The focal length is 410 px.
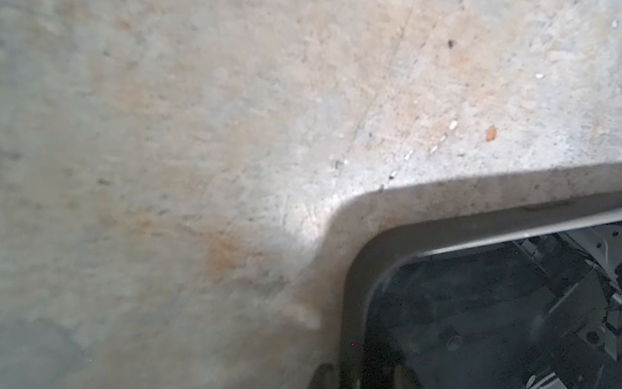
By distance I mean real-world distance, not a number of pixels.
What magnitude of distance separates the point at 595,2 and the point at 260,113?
90 mm

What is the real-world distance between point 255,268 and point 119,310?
0.025 meters

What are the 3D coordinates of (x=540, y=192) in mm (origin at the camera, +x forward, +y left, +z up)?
(108, -65, 0)

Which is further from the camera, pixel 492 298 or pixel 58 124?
pixel 492 298

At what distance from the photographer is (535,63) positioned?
9.3cm

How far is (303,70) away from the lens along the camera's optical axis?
0.077 metres

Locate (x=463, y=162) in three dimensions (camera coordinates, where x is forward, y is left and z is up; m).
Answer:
(0.096, -0.038, 0.007)

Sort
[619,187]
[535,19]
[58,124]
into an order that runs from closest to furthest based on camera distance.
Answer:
[58,124] → [535,19] → [619,187]

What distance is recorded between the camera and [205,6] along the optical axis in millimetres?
68

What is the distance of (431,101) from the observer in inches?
3.46

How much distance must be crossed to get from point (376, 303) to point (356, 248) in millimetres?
13

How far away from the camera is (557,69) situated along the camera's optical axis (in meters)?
0.096

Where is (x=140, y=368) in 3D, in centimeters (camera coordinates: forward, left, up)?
(8.7, 3.3, -3.1)

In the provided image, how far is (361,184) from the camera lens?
3.51 inches

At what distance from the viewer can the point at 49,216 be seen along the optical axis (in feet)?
0.239

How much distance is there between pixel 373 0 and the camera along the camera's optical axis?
7.6cm

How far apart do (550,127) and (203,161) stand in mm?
88

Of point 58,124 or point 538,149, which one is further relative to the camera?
point 538,149

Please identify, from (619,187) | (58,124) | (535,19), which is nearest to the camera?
(58,124)

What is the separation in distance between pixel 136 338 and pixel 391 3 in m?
0.079

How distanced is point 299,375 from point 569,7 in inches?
4.19

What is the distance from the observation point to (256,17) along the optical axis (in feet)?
0.234

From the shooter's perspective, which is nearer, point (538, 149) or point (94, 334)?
point (94, 334)
